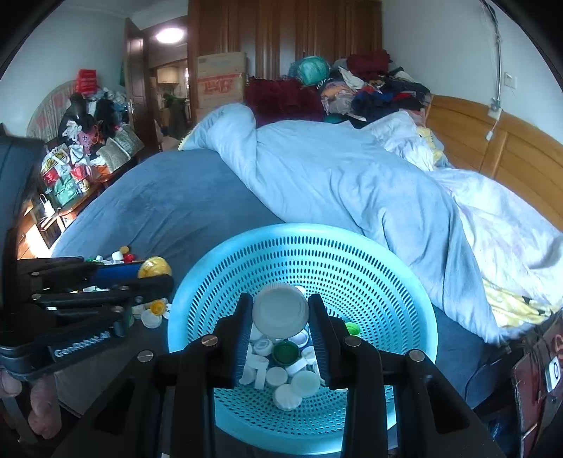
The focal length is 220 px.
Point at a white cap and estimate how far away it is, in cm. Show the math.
Location: (280, 310)
Edge pixels: (276, 282), (285, 339)
Apparent size = √((285 − 276)² + (339 − 282)²) = 58 px
Physical size ≈ 3.1 cm
Distance from the camera = focal length × physical size ÷ apparent size = 220 × 3.1 ÷ 58 = 11.8 cm
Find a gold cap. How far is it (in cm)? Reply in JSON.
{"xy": [155, 268], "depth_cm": 15.5}
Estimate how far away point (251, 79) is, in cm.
145.8
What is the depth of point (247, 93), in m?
1.36
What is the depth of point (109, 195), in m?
0.75
